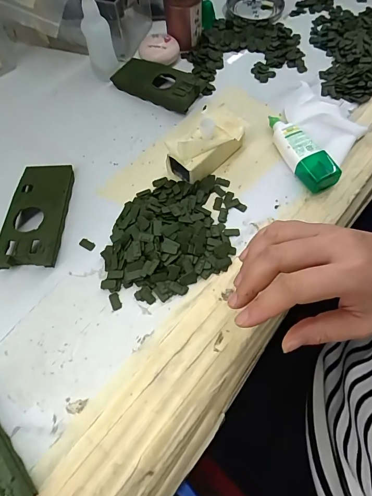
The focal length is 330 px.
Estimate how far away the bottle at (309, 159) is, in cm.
32.3
